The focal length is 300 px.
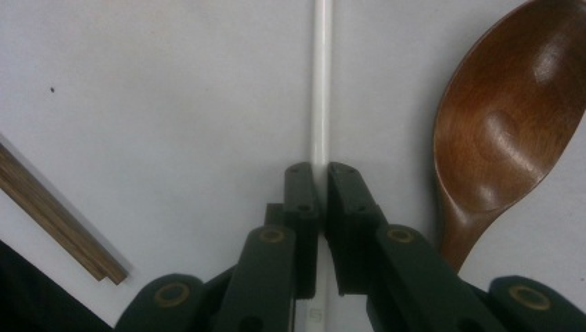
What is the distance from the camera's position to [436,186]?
0.353 feet

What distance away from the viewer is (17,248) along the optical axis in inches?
4.69

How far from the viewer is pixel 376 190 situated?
109 millimetres

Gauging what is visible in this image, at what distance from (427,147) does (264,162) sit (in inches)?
2.30

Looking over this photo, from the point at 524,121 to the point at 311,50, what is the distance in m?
0.074

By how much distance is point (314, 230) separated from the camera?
70 mm

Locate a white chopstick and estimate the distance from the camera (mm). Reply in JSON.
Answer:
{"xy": [321, 83], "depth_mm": 104}

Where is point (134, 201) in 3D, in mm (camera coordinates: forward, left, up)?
(114, 60, -13)

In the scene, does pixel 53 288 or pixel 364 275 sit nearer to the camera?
pixel 364 275

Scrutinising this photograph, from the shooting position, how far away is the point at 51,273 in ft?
0.394

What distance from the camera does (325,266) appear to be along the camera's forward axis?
95 mm

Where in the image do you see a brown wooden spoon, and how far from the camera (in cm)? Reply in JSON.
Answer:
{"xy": [513, 132], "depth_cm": 9.8}

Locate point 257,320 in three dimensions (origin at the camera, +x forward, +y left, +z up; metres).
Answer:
(0.045, 0.005, -0.023)

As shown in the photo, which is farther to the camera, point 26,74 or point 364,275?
point 26,74

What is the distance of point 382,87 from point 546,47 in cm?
4.7

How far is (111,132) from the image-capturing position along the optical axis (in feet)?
0.364

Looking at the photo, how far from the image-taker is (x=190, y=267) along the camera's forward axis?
0.384 ft
